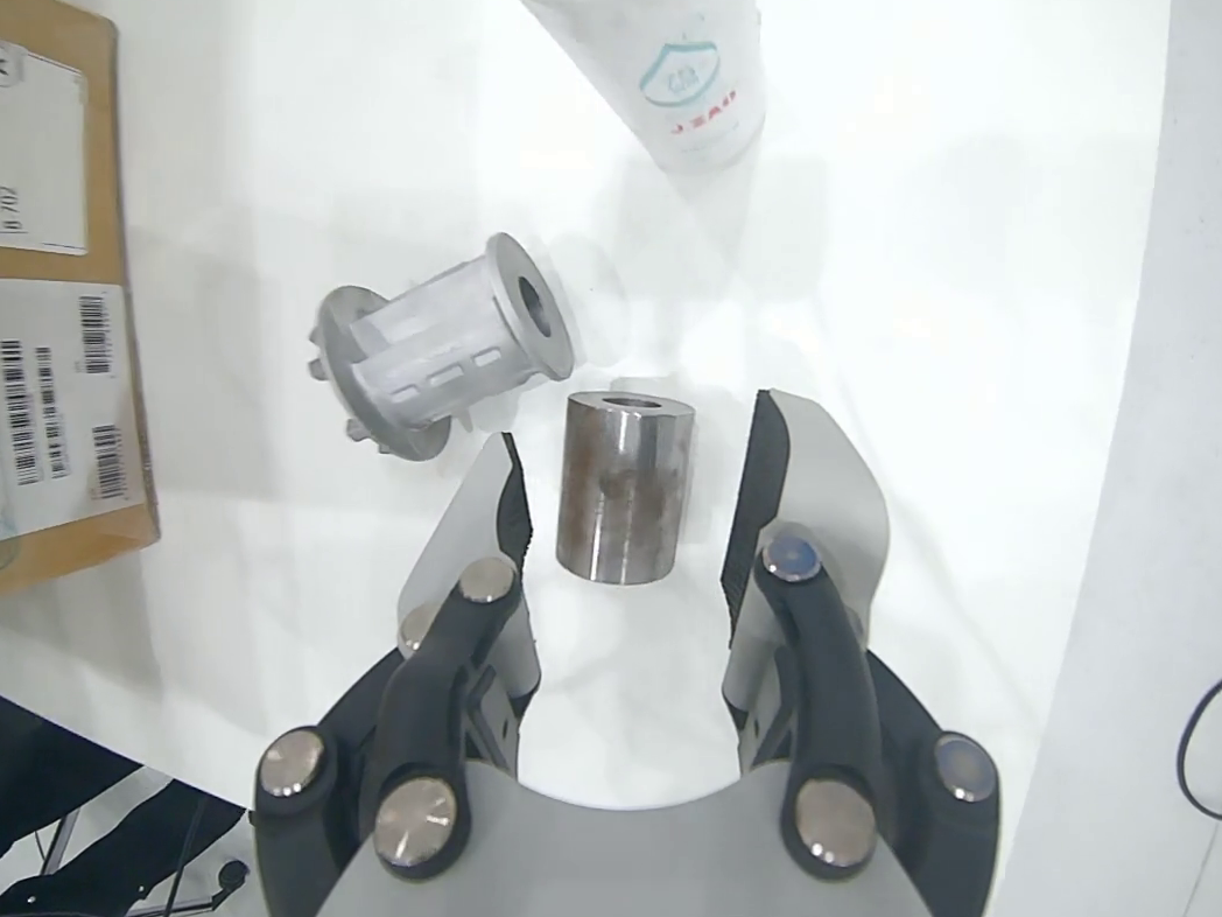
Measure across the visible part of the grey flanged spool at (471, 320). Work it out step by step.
True size ~ 6.9 cm
Opposite edges: (340, 400), (544, 277)
Apparent size = sqrt((544 - 340)**2 + (400 - 277)**2) = 238 px
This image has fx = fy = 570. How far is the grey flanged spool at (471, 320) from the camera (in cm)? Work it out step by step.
Depth = focal length * true size / apparent size = 570 * 6.9 / 238 = 16.5 cm
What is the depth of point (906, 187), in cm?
16.0
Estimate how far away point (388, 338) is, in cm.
15.9
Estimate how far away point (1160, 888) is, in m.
0.76
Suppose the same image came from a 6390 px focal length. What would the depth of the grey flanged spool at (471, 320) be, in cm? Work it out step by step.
Depth = focal length * true size / apparent size = 6390 * 6.9 / 238 = 185.3 cm
